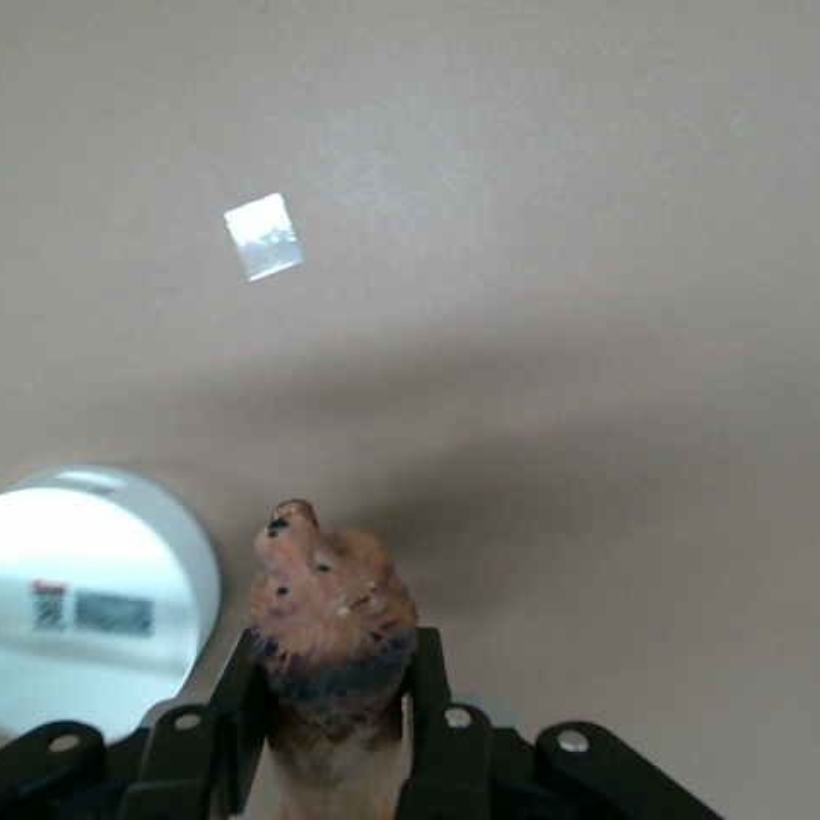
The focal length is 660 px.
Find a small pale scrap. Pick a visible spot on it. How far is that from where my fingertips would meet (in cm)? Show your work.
Where the fingertips would meet: at (337, 667), depth ≈ 16.4 cm
Small pale scrap: at (262, 229), depth ≈ 27.5 cm
Forward = object depth − fingertip depth = 27.5 − 16.4 = 11.1 cm
Right of the fingertips ≈ -3.8 cm
Down from the fingertips ≈ -14.0 cm
Total distance = √(forward² + right² + down²) = √(11.1² + (-3.8)² + (-14.0)²) = 18.3 cm
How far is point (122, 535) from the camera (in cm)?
26.7
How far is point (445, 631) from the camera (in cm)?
31.4
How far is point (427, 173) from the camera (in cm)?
27.1
